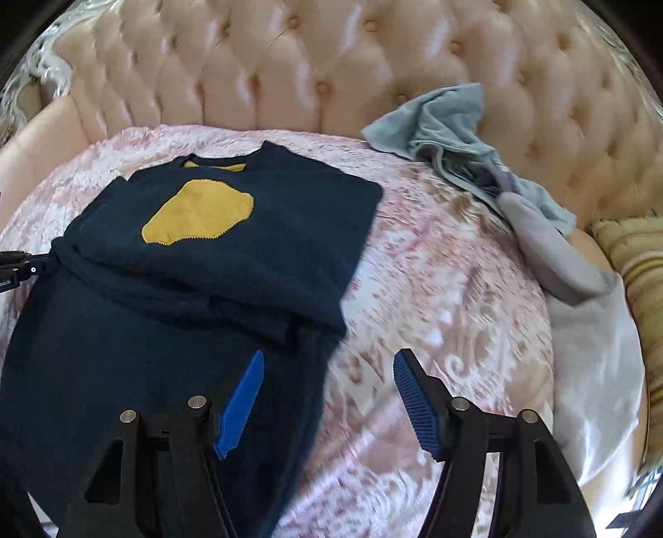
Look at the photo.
Which one is closer up, the blue-grey garment at (448,137) or the sweater at (145,331)?
It's the sweater.
Can you tell me whether the surface at (478,118) or the surface at (306,87) is closer to the camera?
The closer one is the surface at (478,118).
the depth at the surface at (237,79), in centimeters?
Looks like 34.3 cm.
Which one is closer to the lens, the surface at (223,147) or the surface at (257,125), in this image?
The nearer one is the surface at (223,147).
Checking: how far is the surface at (451,278) from my camera right now, in centimeters?
Roughly 19.2 cm.
Camera-to-surface at (143,222) range, in centimeters?
14.7 cm or so.
Estimate the true distance between the blue-grey garment at (448,137) and the sweater at (145,331). Report lengths in centimeters.
My estimate is 40.8 cm.
